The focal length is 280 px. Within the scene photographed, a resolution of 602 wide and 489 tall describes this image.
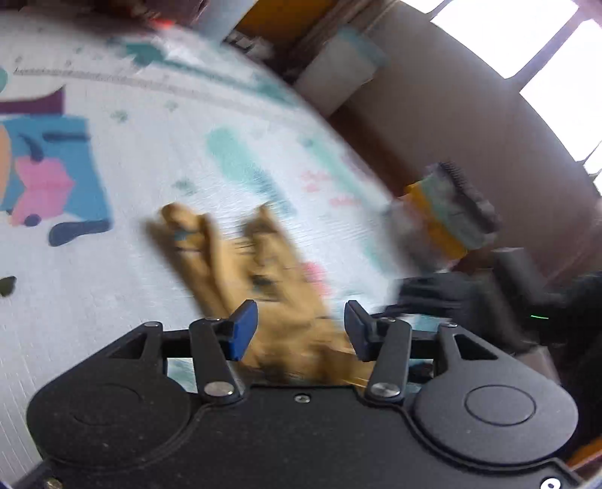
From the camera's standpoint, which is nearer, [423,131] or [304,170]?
[304,170]

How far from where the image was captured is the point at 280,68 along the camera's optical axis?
1.276m

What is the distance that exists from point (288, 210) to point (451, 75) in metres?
1.521

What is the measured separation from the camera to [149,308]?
0.575ft

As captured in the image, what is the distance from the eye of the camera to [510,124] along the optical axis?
1.123 meters

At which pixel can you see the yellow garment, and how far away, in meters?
(245,271), 0.248 meters

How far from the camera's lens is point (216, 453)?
0.130ft

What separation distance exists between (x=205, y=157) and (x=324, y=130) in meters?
0.743

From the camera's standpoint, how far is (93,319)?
0.139m

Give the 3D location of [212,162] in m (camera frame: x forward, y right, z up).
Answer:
(0.353, -0.122, 0.109)

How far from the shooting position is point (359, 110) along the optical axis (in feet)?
5.141

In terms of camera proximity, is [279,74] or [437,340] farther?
[279,74]

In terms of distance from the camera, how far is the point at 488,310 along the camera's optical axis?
23.4 cm

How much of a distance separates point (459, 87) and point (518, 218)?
805 millimetres

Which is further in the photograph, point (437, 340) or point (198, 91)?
point (198, 91)

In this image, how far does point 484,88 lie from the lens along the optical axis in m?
1.158

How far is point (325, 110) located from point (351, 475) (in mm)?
1517

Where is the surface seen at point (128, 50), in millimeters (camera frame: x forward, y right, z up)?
(404, -377, 417)
